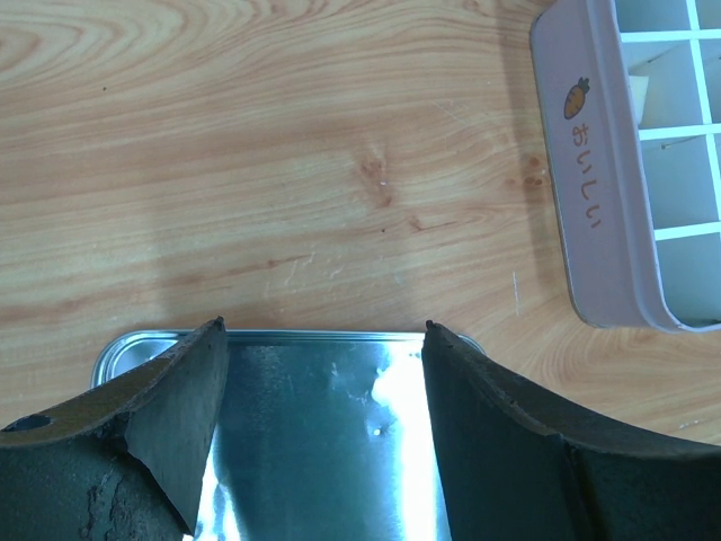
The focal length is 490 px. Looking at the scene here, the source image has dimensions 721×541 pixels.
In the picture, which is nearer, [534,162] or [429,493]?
[429,493]

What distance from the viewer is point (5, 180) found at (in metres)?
0.206

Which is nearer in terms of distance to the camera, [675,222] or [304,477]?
[304,477]

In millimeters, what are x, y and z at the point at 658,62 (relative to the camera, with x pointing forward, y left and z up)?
(251, -148, 103)

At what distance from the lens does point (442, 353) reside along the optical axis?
0.413 ft

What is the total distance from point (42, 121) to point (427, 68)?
19.0 centimetres

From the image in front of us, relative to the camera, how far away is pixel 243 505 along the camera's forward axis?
219 millimetres

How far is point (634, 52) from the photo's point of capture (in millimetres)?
241

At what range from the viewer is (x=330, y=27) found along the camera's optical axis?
0.249 meters

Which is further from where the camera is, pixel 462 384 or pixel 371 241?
pixel 371 241

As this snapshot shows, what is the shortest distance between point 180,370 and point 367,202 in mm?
163

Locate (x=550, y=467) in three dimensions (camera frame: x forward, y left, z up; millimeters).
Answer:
(68, -26, -27)

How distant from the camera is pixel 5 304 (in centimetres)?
20.2

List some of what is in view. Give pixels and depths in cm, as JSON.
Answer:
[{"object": "shiny metal lid", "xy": [327, 441], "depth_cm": 23.0}]

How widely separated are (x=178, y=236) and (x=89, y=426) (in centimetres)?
16.6

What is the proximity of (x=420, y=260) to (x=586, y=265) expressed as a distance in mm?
86

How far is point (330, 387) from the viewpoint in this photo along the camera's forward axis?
0.764ft

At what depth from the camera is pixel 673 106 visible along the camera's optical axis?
0.815ft
